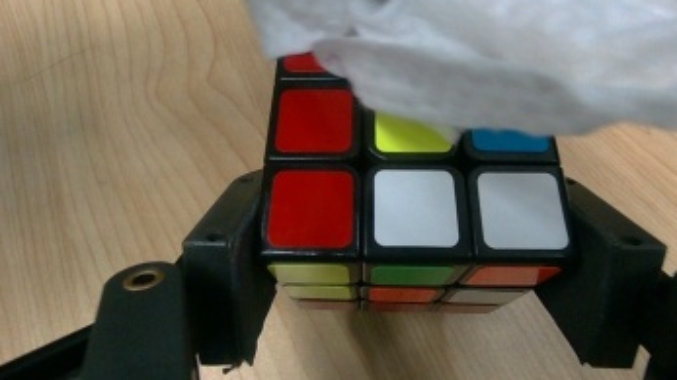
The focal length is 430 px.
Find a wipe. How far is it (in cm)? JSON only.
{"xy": [570, 39], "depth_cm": 6.9}
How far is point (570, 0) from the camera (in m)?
0.069
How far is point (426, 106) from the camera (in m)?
0.072
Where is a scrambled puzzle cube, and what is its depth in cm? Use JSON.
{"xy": [414, 223], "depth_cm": 7.4}
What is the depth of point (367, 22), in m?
0.083
